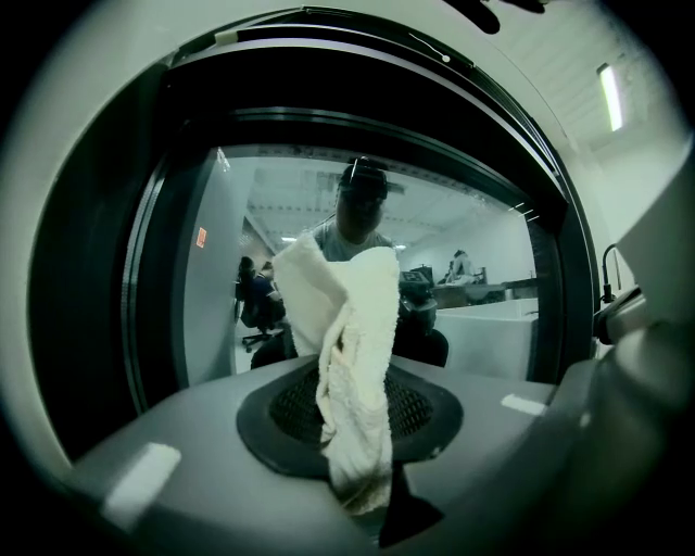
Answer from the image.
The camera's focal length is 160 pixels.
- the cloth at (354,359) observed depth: 7.9 cm
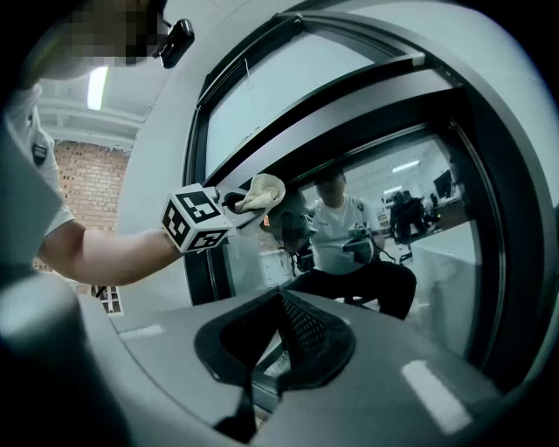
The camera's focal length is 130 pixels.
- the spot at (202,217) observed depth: 16.1 cm
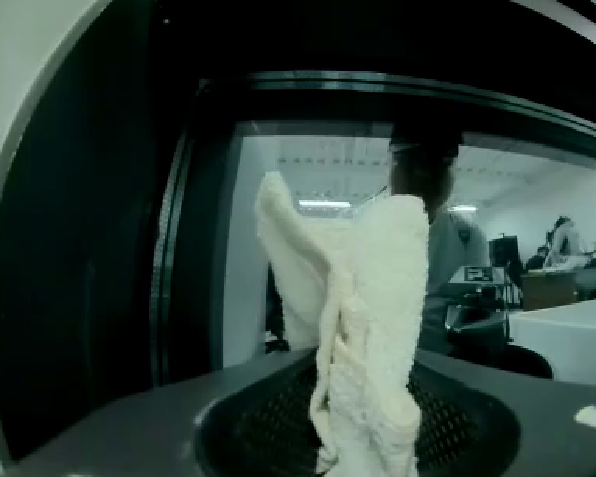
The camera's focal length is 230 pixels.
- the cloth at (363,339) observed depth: 7.1 cm
